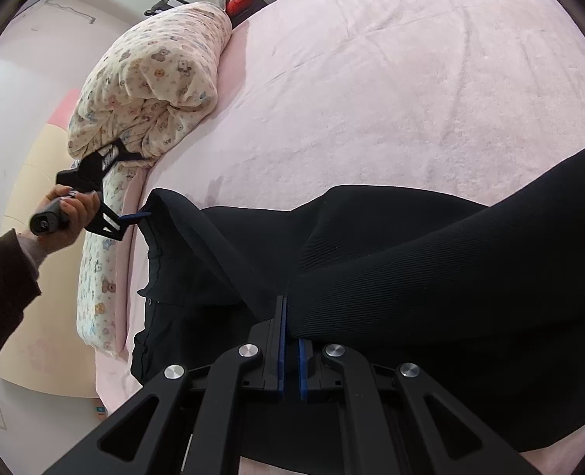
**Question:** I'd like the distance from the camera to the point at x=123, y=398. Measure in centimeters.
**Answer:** 42.7

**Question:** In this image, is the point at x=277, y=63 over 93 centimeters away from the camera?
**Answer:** no

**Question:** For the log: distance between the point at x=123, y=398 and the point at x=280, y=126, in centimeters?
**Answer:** 78.1

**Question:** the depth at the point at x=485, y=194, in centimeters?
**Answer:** 14.7

